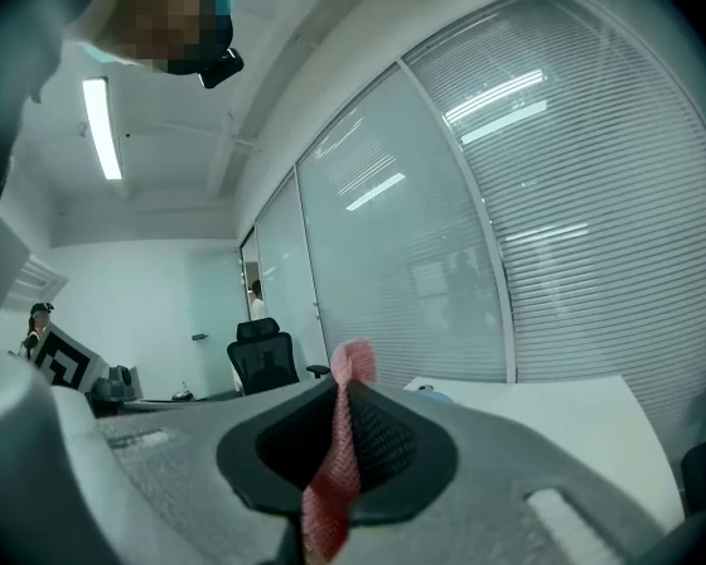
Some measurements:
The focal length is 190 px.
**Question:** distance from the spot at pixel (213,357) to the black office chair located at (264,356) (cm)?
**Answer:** ~175.9 cm

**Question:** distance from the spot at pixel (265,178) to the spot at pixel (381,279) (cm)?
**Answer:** ~197.4 cm

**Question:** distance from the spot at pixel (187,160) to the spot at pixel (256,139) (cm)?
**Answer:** ~116.5 cm

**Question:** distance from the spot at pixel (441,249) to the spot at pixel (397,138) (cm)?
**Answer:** ~61.7 cm

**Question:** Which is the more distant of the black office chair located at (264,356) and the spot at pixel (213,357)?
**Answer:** The spot at pixel (213,357)

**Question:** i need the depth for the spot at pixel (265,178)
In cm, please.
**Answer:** ~196.8 cm

